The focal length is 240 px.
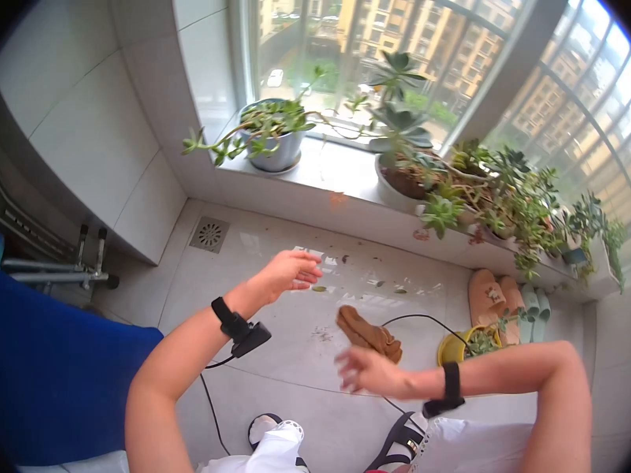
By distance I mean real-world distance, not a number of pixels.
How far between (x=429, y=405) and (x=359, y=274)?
1.404ft

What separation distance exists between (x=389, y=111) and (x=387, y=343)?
521 millimetres

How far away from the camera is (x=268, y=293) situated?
1.192ft

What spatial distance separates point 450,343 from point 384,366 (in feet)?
1.34

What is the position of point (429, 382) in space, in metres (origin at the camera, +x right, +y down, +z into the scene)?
(0.155, 0.196, 0.260)

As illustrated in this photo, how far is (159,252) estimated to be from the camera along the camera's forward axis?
62.3 cm

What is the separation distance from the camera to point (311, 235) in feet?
2.28

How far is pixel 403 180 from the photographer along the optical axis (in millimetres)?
445

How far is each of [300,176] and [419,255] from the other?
42.8 cm

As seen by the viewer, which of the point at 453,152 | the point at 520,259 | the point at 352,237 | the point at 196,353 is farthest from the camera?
the point at 352,237

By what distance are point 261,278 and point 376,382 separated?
228 mm

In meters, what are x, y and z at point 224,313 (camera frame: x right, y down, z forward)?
(-0.131, 0.109, 0.318)

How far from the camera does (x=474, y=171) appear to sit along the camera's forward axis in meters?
0.51

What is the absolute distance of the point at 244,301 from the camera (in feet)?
1.09

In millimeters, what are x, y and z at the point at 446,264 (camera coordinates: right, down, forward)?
(427, 87, 709)

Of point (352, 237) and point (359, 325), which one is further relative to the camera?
point (352, 237)

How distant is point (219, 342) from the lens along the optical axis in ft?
1.00

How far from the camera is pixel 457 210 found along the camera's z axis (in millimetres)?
369

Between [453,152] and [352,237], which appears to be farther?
[352,237]

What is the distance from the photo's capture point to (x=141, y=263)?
592 mm

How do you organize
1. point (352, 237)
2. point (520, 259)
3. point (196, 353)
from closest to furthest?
point (196, 353)
point (520, 259)
point (352, 237)

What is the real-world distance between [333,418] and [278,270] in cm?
40.8
